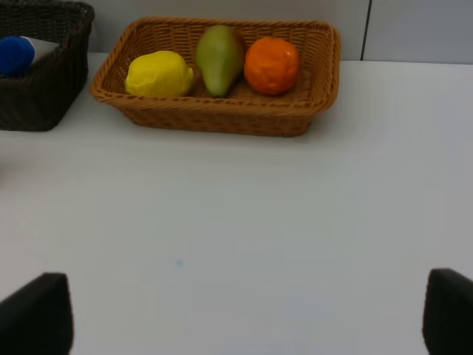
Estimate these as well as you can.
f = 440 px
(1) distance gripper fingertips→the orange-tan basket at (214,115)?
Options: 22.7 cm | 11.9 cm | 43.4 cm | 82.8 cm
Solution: 43.4 cm
